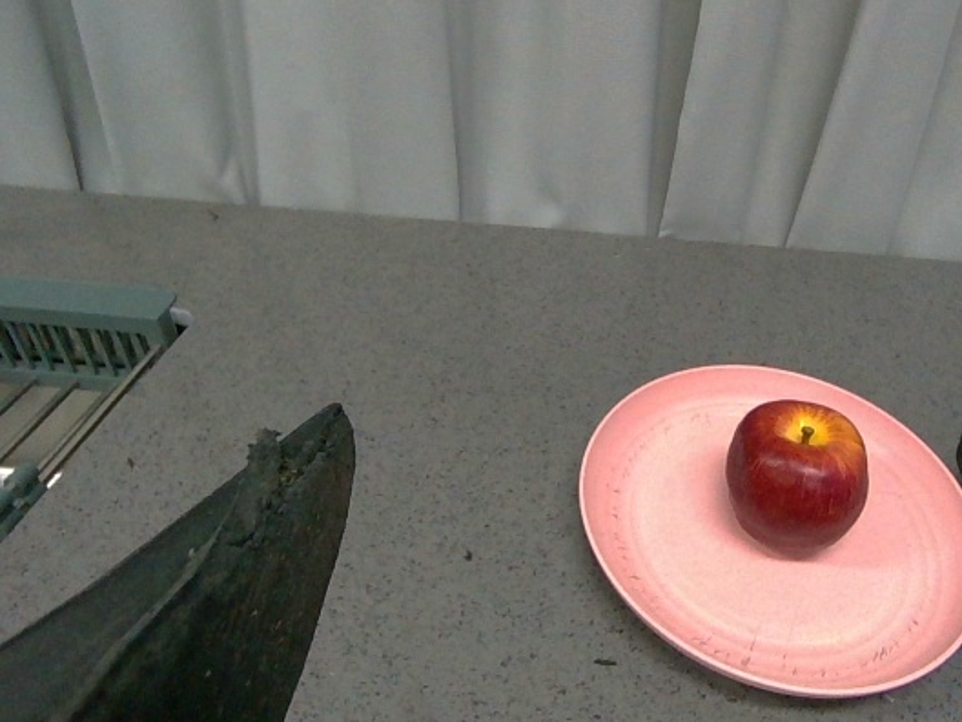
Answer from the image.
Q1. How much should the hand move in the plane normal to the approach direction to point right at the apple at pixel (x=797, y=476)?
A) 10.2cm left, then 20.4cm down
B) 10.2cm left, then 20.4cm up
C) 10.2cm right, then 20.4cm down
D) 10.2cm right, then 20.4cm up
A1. C

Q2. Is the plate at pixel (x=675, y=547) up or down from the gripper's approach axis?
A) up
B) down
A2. B

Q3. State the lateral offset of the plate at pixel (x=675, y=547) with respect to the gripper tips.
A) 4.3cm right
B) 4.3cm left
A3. A

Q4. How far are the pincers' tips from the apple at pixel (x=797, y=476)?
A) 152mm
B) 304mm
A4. B

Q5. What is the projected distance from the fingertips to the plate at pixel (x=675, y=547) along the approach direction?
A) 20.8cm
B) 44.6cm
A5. A

